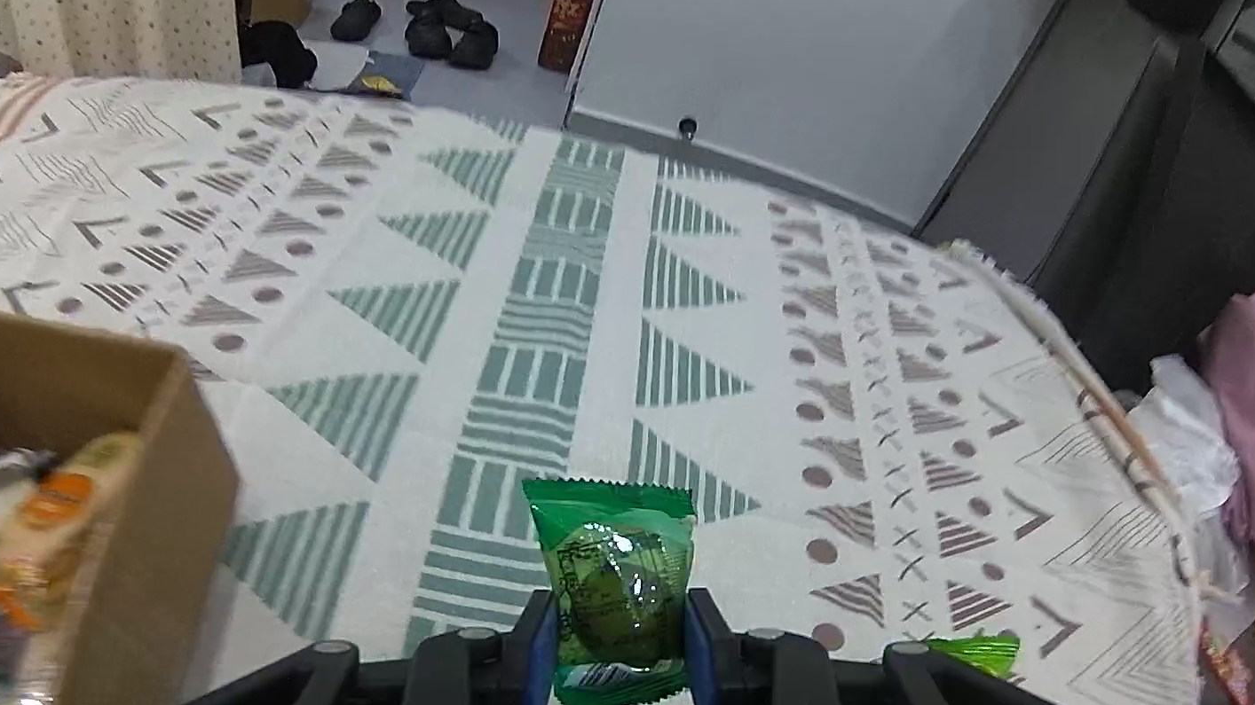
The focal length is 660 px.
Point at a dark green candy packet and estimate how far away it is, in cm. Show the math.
Pixel: (615, 566)
Endpoints: (606, 482), (642, 703)
Size in the image = sqrt((642 - 606)^2 + (703 - 482)^2) = 224 px
Real size ≈ 5.1 cm
Distance from the camera = focal length * real size / size in the image = 660 * 5.1 / 224 = 15.0 cm
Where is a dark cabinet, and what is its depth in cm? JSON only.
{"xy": [1143, 209], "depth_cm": 45.0}
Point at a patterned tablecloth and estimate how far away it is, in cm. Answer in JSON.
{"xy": [540, 351], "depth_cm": 35.4}
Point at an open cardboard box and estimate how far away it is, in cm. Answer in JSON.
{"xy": [157, 476], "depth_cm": 16.1}
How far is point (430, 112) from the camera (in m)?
0.484
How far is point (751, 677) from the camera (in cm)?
9.9
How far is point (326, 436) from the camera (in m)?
0.282
